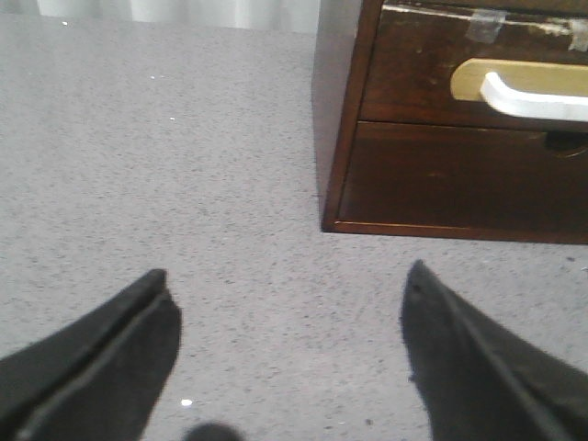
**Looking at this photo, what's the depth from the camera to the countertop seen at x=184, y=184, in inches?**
About 17.0 in.

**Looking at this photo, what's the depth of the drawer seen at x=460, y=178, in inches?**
About 14.0 in.

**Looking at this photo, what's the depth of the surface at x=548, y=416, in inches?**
About 2.5 in.

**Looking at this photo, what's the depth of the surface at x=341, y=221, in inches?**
About 15.2 in.

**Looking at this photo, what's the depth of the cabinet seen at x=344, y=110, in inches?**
About 12.5 in.

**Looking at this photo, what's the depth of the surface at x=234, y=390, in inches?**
About 11.4 in.

